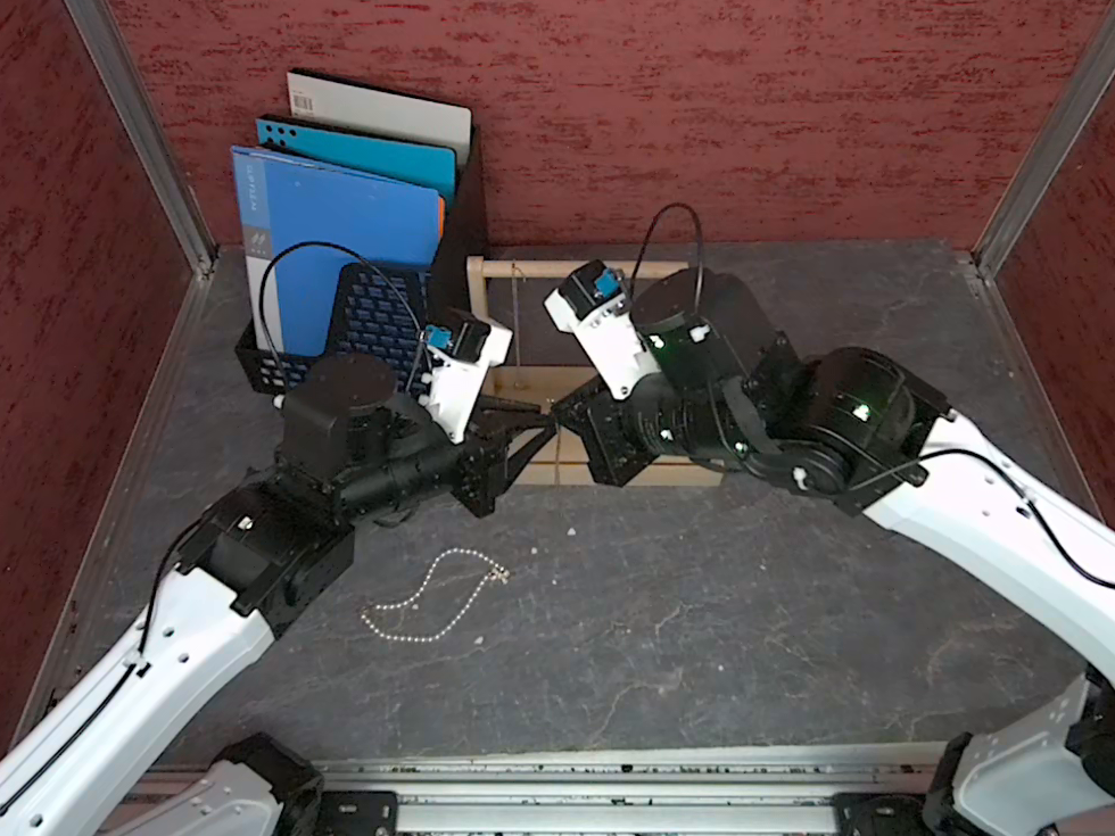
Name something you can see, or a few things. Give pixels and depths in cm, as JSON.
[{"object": "pearl bead necklace", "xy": [502, 573], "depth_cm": 91.3}, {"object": "white grey folder", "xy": [316, 100], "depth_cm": 101.3}]
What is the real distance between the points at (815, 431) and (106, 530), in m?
0.908
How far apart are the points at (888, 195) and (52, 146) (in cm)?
107.6
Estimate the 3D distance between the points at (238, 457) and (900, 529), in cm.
80.7
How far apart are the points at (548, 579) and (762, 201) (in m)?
0.626
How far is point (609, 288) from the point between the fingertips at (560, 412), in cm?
14.8
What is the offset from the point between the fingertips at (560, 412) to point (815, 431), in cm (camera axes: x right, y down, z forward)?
13.5, -1.3, -22.8
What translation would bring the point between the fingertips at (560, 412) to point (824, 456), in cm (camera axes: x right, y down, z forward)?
14.0, 0.1, -22.7
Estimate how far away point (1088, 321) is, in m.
1.055
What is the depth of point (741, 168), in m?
1.166
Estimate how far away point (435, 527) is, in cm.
94.5
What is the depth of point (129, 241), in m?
1.068
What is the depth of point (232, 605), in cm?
47.9
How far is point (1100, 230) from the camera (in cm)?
103.3
